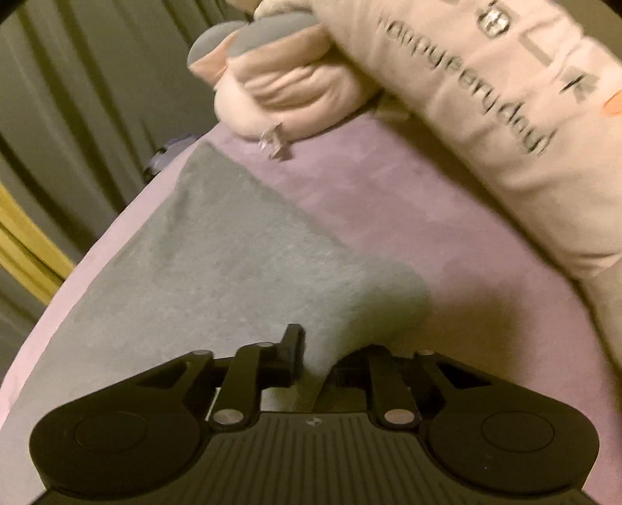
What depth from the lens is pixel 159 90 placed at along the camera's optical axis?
81.8 centimetres

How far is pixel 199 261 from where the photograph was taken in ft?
0.69

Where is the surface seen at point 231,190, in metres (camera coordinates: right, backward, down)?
(-0.071, -0.224, -0.061)

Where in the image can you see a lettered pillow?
(505, 117)

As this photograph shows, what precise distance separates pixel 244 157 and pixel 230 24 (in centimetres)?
22.9

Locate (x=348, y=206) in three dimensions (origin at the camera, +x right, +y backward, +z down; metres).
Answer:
(0.025, -0.226, -0.046)

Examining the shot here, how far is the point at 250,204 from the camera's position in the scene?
0.22 metres

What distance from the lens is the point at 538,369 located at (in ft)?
0.40

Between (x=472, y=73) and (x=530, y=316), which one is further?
(x=530, y=316)

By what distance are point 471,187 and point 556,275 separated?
0.10 m

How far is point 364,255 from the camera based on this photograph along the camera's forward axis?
0.630 feet

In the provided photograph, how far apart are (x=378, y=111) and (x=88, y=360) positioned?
398 mm

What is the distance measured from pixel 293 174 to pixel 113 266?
199 mm

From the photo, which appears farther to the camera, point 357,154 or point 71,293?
point 71,293

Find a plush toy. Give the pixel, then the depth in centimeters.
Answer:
[280, 82], 22.5 centimeters

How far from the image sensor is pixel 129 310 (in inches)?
8.25

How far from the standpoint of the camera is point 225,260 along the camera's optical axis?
20.5 centimetres

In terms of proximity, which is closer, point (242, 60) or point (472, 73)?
point (472, 73)

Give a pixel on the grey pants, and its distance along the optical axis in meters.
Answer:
(233,264), 0.202 meters

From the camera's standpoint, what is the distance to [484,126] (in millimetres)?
130
